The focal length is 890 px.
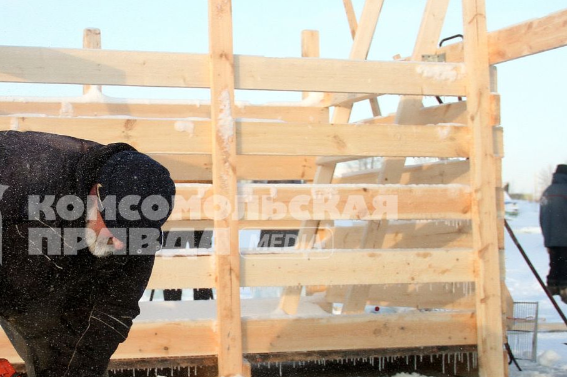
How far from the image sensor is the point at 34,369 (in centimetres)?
308

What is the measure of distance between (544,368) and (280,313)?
184 cm

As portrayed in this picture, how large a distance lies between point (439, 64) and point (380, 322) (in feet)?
5.63

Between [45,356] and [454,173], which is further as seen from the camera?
[454,173]

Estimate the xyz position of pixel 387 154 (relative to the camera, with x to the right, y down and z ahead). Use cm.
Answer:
(64, -21, 571)

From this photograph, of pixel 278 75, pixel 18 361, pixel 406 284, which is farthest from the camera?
pixel 406 284

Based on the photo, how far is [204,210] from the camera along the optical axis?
511 cm

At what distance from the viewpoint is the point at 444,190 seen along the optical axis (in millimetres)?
5904

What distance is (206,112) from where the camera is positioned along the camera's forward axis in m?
7.11

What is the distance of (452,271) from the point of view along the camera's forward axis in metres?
5.82

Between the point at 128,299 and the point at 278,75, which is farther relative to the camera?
the point at 278,75

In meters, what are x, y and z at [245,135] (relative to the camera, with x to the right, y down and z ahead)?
(-0.23, -0.32, 5.34)

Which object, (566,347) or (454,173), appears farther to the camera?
(566,347)

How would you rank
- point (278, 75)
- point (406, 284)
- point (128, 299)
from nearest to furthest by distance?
point (128, 299)
point (278, 75)
point (406, 284)

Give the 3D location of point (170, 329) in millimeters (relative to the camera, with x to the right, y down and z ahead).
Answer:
(-646, 810, 5031)

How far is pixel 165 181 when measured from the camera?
2510 millimetres

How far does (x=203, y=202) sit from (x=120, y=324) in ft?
7.62

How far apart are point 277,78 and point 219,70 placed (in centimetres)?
39

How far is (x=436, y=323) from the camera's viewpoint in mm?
5763

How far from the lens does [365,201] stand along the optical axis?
5.65 m

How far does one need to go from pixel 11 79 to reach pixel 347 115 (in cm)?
322

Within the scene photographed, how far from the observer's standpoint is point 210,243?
423 inches

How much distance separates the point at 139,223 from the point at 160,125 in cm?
263
